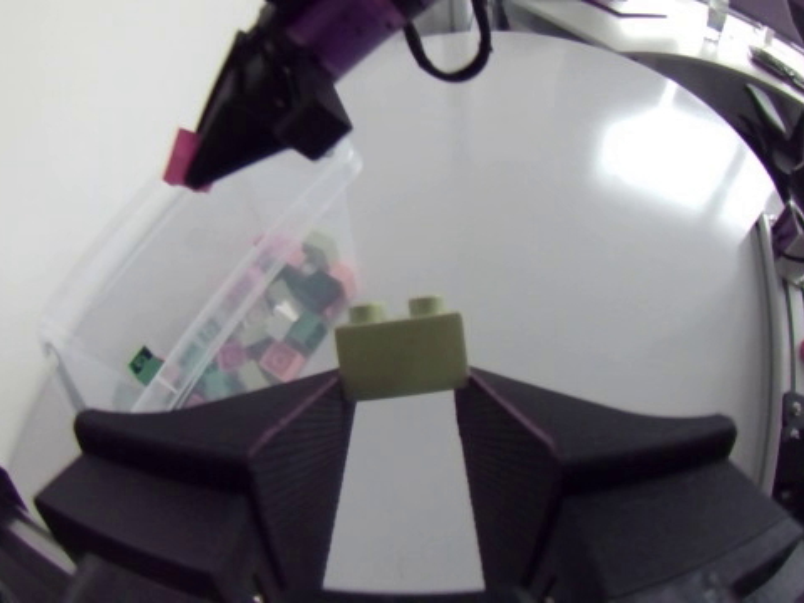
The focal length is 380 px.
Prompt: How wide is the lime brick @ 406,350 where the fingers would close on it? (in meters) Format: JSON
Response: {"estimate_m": 0.021}

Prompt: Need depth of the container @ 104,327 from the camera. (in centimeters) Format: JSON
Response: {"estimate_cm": 26.4}

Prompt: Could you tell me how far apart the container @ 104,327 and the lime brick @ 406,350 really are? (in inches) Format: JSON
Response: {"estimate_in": 12.7}

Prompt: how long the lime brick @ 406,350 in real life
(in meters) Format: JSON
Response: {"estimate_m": 0.033}

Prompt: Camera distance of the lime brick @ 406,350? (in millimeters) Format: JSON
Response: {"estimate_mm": 96}

